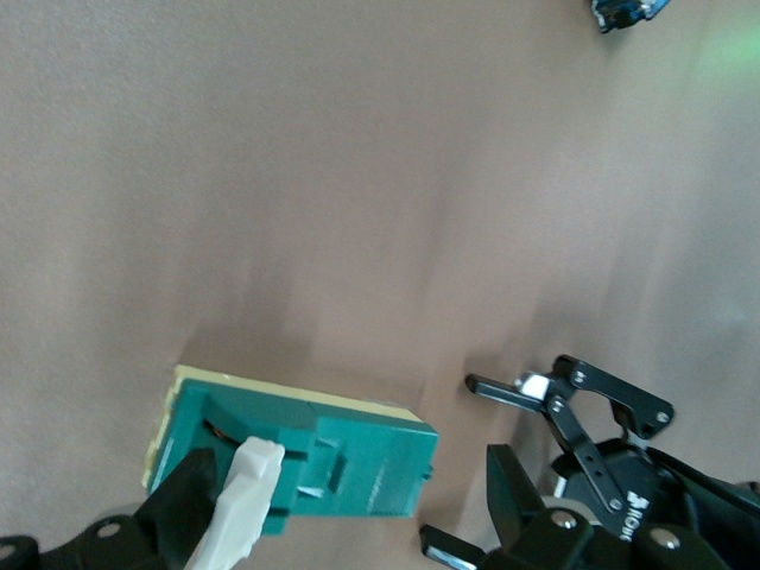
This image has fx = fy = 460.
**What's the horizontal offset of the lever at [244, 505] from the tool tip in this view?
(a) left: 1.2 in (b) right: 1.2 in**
(a)

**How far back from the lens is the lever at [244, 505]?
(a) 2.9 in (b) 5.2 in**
(b)

